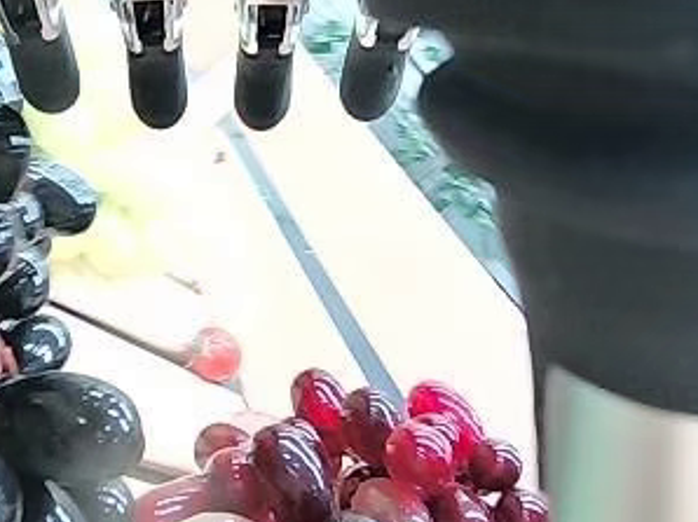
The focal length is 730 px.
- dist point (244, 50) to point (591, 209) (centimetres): 11.9
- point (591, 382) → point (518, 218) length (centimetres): 1.7
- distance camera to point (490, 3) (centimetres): 6.0
